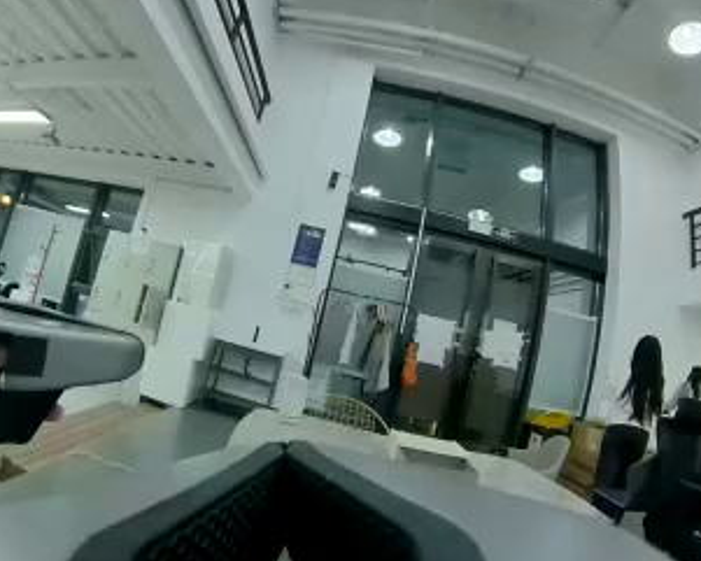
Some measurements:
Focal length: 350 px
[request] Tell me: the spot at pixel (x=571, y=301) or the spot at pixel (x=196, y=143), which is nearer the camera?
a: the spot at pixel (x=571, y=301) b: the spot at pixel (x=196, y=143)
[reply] b
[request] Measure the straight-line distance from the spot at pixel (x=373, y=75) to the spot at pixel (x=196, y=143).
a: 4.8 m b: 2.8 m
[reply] b
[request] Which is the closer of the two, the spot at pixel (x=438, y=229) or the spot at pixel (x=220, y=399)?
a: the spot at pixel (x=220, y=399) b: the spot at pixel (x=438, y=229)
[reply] a
